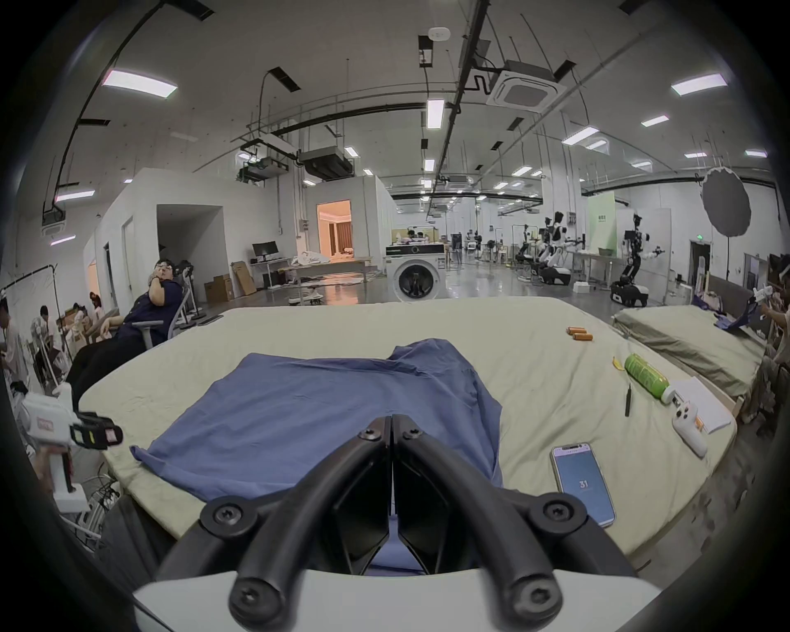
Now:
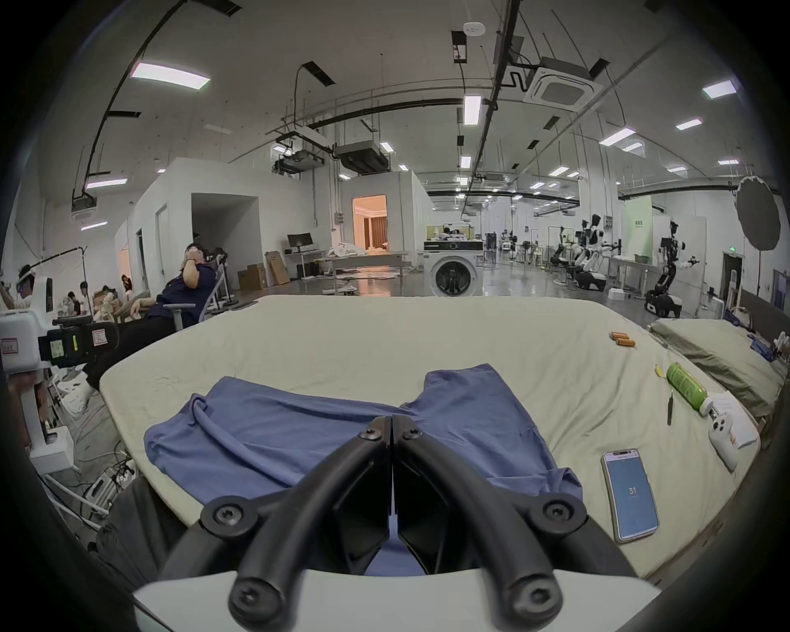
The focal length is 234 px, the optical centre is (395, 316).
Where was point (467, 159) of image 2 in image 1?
[430, 162]
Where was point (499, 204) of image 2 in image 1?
[464, 205]
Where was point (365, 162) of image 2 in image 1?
[329, 168]
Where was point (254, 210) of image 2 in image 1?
[219, 219]
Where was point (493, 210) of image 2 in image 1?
[458, 211]
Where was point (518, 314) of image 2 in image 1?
[474, 315]
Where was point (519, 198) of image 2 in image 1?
[483, 198]
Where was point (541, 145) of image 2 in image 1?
[504, 146]
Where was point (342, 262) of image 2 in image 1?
[306, 271]
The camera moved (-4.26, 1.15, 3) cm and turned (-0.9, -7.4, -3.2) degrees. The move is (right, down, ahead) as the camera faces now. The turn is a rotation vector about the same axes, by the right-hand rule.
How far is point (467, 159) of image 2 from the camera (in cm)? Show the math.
Match in image 1: (430, 162)
Lens distortion: too large to triangulate
Estimated depth ~ 642.7 cm
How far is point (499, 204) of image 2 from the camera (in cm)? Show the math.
Match in image 1: (464, 205)
Lens distortion: too large to triangulate
Estimated depth ~ 721.9 cm
